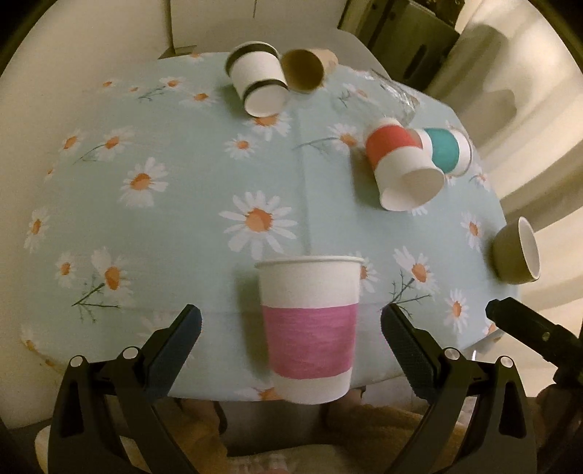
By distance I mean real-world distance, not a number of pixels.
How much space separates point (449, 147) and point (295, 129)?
0.641 ft

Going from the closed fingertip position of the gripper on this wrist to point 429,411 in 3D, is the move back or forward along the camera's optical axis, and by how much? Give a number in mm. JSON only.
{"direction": "back", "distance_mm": 86}

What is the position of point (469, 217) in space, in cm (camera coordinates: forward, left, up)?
(26.0, -26.5, 4.0)

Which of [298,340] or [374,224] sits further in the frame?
[374,224]

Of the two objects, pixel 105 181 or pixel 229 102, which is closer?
pixel 105 181

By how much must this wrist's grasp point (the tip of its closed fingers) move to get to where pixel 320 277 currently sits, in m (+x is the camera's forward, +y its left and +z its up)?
(-0.013, -0.015, 0.017)

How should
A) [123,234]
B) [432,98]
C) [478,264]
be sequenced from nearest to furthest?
[123,234] < [478,264] < [432,98]

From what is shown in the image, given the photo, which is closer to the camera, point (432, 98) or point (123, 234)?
point (123, 234)

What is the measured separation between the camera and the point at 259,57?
195mm

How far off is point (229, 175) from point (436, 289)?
0.25 meters

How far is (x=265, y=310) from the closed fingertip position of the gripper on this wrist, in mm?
18

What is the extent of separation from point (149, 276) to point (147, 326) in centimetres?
4.3

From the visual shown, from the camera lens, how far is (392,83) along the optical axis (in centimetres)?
22.3

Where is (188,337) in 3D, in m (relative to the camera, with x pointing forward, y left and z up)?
(0.092, 0.050, -0.044)

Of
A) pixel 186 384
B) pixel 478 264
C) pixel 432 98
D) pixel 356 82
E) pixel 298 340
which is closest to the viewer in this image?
pixel 298 340

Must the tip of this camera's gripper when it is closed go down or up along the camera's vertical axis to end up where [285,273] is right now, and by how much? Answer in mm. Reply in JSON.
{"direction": "up", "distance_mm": 19}

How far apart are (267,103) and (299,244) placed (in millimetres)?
165

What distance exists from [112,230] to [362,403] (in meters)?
0.59

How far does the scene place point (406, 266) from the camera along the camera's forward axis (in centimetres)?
21.1

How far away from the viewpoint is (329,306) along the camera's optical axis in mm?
118

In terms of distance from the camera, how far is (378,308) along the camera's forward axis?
0.19 metres

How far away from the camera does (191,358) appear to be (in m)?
0.15

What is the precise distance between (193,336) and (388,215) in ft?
0.70

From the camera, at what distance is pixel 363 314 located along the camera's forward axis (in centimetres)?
18.7

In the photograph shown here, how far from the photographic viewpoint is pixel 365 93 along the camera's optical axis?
302 millimetres

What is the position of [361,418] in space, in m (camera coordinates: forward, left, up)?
(0.355, -0.143, -0.366)

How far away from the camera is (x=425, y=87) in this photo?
2.493 feet
